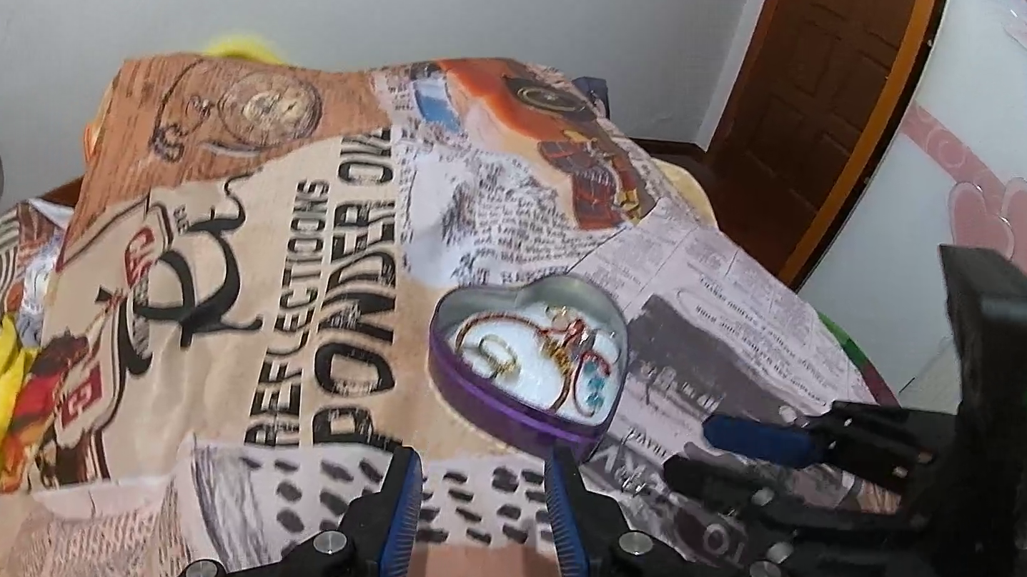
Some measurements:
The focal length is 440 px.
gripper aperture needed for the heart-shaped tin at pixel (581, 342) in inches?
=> A gripper closing on the heart-shaped tin at pixel (581, 342) needs an opening of about 3.7 inches.
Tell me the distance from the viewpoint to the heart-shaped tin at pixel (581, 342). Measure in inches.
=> The heart-shaped tin at pixel (581, 342) appears at a camera distance of 8.7 inches.
